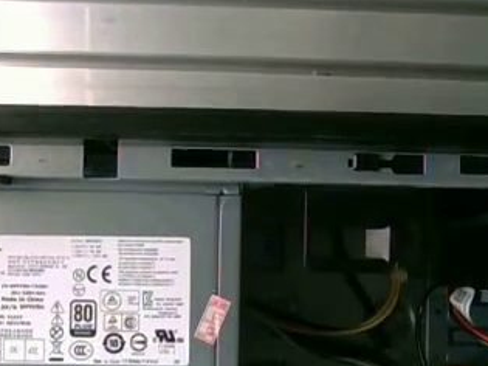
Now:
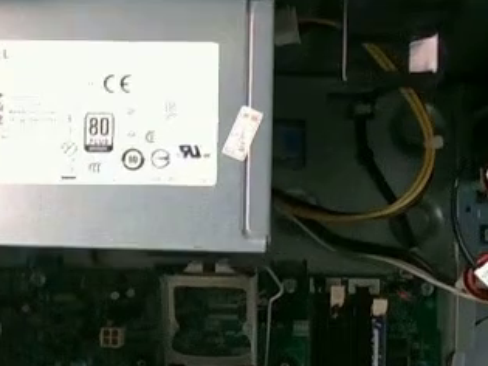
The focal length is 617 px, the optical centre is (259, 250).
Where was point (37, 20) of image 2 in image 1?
[27, 216]
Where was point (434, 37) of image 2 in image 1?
[387, 229]
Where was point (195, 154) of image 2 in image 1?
[170, 338]
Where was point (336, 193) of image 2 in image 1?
[314, 295]
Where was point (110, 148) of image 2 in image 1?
[94, 332]
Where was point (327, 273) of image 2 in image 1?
out of view
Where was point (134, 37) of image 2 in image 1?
[114, 232]
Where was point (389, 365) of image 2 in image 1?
out of view
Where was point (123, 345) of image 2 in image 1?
out of view
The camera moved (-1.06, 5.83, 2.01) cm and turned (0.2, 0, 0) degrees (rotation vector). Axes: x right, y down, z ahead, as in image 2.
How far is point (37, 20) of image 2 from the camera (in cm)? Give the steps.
In image 1: (27, 216)
Lens distortion: small
Corrected for the turn = (27, 216) rotated by (-0.2, 0, 0) degrees = (27, 218)
Shift in y = 218 - 20 = 198 px
Pixels from centre = 218 - 250 = -32 px
Depth = (focal length × move down - pixels from centre × move ahead) / shift = (617 × 5.83 - (-32) × 2.01) / 198 = (3597.11 - (-64.32)) / 198 = 3661.43 / 198 = 18.5 cm
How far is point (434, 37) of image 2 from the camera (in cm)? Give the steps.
In image 1: (387, 229)
Lens distortion: small
Corrected for the turn = (387, 229) rotated by (-0.2, 0, 0) degrees = (387, 231)
Shift in y = 231 - 37 = 194 px
Pixels from centre = 231 - 250 = -19 px
Depth = (focal length × move down - pixels from centre × move ahead) / shift = (617 × 5.83 - (-19) × 2.01) / 194 = (3597.11 - (-38.19)) / 194 = 3635.3 / 194 = 18.7 cm
